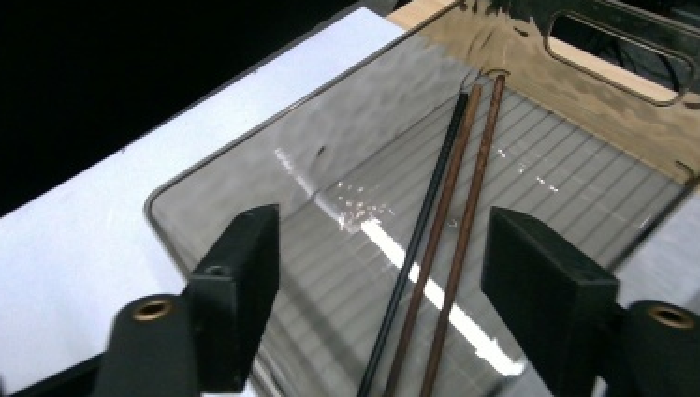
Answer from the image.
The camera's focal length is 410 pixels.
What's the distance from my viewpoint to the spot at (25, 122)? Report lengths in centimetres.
33.5 cm
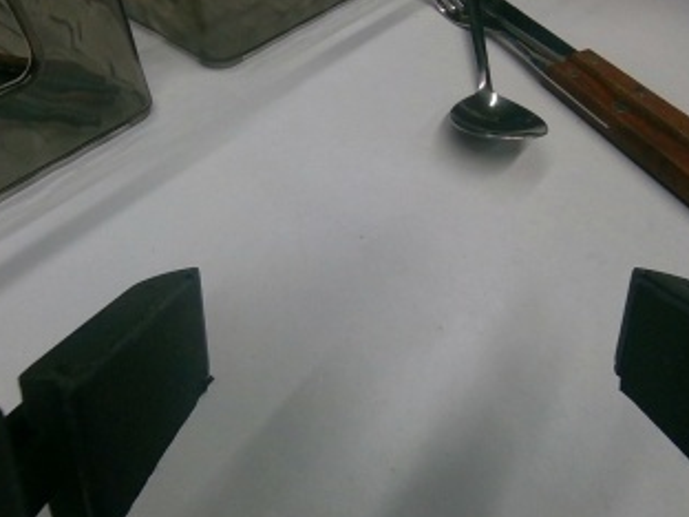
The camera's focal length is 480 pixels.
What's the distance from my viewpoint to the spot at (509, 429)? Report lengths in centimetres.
11.8 cm
